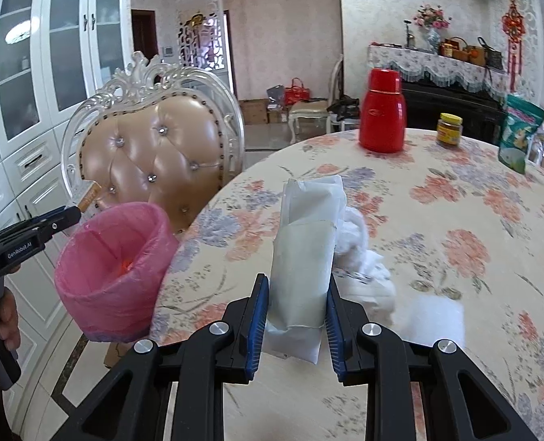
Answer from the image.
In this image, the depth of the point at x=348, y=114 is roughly 2.19 m.
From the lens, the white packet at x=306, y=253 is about 0.11 m away.
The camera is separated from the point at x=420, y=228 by 0.36 m.
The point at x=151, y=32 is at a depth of 2.19 m.
